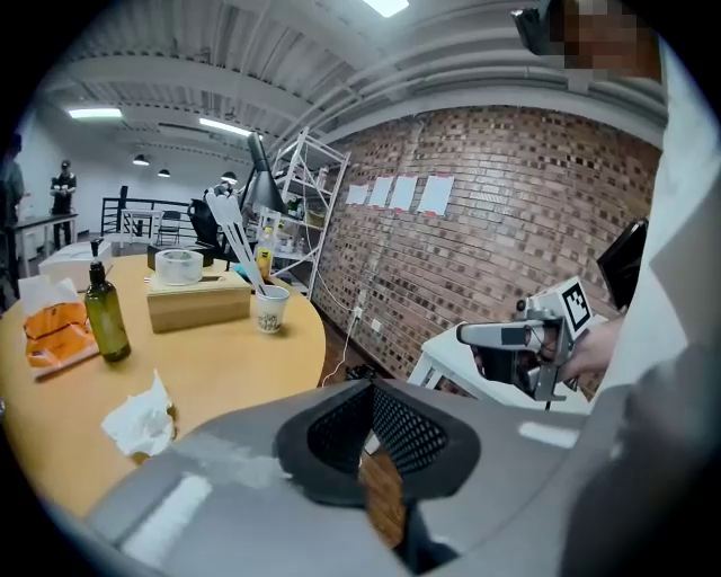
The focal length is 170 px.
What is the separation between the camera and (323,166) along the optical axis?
1889 millimetres

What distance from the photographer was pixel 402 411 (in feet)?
0.251

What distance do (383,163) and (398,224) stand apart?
28.23 inches

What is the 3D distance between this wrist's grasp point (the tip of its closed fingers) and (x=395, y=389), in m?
0.017

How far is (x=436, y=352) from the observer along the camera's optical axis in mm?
520

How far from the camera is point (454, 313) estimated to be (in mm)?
1023

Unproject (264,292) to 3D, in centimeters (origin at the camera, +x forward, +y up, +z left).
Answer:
(36.1, 0.4, 23.7)

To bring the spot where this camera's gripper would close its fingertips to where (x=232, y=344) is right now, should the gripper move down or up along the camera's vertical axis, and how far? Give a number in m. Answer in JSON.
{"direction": "down", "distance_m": 0.049}

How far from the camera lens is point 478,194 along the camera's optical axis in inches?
35.06

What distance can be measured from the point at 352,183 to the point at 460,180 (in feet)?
3.985

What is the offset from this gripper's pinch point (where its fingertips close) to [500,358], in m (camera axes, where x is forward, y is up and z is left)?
(0.095, -0.042, -0.190)

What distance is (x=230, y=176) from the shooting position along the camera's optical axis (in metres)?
3.148

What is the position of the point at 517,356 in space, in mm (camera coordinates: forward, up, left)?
(190, -90, -218)

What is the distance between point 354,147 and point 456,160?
141.4 centimetres

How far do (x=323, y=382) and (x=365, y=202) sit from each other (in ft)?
5.455

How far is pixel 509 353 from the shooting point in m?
0.197

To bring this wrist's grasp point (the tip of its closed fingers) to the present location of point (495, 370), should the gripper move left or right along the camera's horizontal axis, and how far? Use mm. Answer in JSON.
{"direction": "right", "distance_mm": 185}

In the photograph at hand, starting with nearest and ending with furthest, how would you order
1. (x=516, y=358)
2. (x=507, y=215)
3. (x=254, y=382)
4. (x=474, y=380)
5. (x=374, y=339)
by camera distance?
(x=516, y=358) < (x=254, y=382) < (x=474, y=380) < (x=507, y=215) < (x=374, y=339)

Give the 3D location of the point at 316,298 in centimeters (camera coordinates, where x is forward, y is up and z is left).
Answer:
(218.3, -5.3, 66.0)

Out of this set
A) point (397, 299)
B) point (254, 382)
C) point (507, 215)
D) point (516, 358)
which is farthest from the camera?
point (397, 299)

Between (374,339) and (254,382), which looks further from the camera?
(374,339)

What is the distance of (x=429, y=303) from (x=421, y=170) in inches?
41.56

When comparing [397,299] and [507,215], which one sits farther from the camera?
[397,299]

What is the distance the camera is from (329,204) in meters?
1.937

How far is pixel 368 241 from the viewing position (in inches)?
61.09

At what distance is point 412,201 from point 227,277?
1.321m

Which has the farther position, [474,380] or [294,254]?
[294,254]
